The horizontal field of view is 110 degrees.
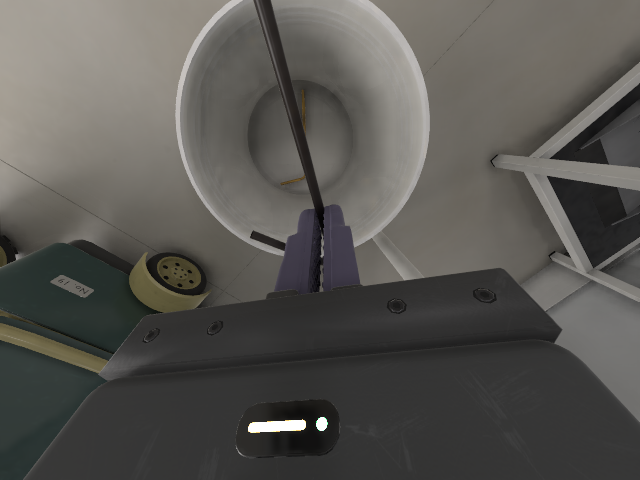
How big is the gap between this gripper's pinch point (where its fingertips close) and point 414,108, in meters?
0.204

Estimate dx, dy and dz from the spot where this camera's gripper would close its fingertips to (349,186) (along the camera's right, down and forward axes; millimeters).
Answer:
(55, -90, 288)

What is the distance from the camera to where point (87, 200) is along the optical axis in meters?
0.481

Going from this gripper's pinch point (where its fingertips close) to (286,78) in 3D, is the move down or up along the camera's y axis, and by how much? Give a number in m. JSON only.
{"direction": "up", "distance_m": 0.053}

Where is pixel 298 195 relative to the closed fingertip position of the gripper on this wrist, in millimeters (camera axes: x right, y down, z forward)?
(-50, -86, 355)

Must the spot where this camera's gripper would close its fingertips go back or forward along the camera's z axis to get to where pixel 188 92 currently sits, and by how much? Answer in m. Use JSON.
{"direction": "forward", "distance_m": 0.071}

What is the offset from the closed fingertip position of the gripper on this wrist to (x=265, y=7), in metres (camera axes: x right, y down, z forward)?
(-0.021, -0.066, -0.074)

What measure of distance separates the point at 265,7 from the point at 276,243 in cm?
11.9

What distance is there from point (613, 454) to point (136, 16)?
2.048ft

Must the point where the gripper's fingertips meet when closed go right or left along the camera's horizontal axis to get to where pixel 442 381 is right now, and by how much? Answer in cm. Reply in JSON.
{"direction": "right", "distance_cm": 2.0}

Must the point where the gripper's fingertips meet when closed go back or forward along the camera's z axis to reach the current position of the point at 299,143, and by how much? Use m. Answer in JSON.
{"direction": "back", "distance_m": 0.041}

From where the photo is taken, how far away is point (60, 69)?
1.280 feet

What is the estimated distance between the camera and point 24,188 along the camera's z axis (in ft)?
1.506

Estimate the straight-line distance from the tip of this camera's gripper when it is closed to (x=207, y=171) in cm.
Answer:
20.1

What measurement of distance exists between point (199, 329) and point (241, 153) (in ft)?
1.337

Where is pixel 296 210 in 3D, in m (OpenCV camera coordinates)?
(-0.045, -0.056, 0.432)

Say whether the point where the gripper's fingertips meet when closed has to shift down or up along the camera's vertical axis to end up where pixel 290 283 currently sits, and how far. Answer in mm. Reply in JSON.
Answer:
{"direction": "down", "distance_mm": 31}

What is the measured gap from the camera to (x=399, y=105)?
0.930 feet

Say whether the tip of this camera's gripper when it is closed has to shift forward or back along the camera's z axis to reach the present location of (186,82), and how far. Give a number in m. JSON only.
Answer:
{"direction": "forward", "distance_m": 0.063}

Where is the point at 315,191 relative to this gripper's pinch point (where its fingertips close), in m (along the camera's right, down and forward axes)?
(-0.005, -0.015, -0.021)
